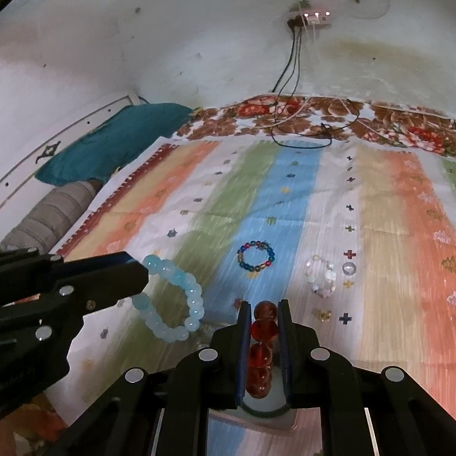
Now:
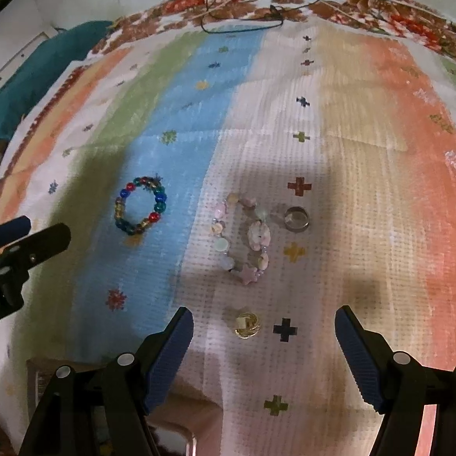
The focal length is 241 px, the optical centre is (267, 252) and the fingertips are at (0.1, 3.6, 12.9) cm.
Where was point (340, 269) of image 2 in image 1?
[371, 293]
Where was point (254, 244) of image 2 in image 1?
[328, 279]
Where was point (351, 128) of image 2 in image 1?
[377, 223]
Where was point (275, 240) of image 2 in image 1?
[338, 278]
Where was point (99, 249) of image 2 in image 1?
[225, 277]
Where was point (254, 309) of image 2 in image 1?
[328, 309]
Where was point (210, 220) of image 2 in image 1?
[303, 268]
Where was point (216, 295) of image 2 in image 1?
[308, 302]
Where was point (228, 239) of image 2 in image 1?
[314, 277]
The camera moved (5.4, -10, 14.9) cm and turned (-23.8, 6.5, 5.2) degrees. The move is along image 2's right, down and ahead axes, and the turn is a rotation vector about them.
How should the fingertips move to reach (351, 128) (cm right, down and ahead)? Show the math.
Same point in image 1: (377, 223)
Lens distortion: too large to triangulate
Depth by eye ≈ 21.5 cm
Right of the camera ≈ 8.7 cm
Down from the camera ≈ -12.8 cm
From the fingertips = (right, down, depth) - fingertips = (8.7, -12.8, 21.5) - (0.1, 3.6, 12.9) = (8.6, -16.4, 8.6) cm
Between the fingers? no
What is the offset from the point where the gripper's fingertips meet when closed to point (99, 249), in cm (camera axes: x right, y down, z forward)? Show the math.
Same point in image 1: (225, 277)
Lens distortion: too large to triangulate
Depth by eye ≈ 19.1 cm
Right of the camera ≈ -16.3 cm
Down from the camera ≈ -0.3 cm
From the fingertips = (right, down, depth) - fingertips = (-16.3, -0.3, 19.1) - (0.1, 3.6, 12.9) = (-16.4, -3.9, 6.2) cm
Between the fingers? no
